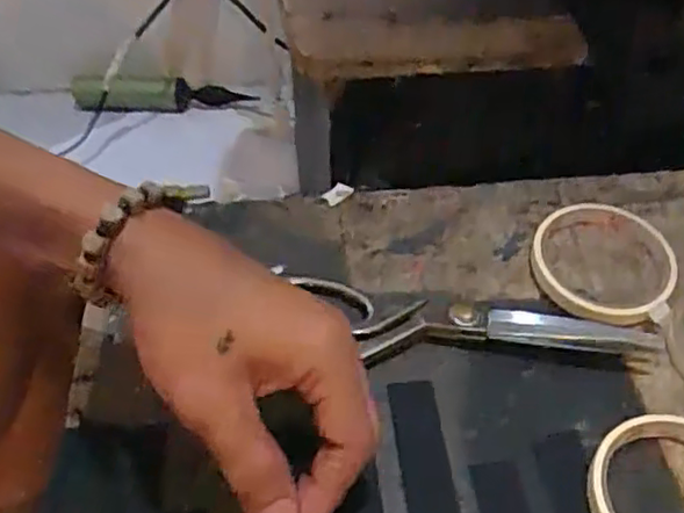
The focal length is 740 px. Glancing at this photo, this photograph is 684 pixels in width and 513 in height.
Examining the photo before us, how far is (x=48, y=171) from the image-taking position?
12.02 inches

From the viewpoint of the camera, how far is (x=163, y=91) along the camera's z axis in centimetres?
116.7

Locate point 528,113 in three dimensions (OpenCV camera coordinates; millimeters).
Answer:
(158, -121, 612)

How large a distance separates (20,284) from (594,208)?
35.8 centimetres

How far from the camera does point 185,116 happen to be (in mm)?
1175

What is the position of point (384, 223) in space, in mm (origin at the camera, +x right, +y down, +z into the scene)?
(28, -22, 481)

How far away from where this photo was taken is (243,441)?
0.287 metres

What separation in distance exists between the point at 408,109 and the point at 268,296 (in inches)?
14.44

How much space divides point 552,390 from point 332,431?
157 millimetres

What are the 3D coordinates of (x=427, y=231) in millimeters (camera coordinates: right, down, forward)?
(56, -16, 477)

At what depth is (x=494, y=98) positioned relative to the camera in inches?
23.53

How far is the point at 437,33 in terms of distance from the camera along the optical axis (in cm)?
57.9

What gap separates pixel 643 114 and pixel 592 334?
28.1 cm

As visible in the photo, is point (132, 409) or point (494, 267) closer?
point (132, 409)

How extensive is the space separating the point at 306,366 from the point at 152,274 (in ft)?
0.226

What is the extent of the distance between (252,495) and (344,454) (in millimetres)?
38

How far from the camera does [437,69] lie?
0.574 metres

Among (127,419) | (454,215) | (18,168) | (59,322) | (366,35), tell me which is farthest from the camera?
(366,35)

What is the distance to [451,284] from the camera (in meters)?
0.454

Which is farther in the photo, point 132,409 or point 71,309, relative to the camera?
point 71,309

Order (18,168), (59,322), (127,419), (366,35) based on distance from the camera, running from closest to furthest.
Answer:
1. (18,168)
2. (127,419)
3. (59,322)
4. (366,35)

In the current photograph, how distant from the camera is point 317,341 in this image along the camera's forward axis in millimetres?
289

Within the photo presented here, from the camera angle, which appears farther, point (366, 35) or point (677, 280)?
point (366, 35)
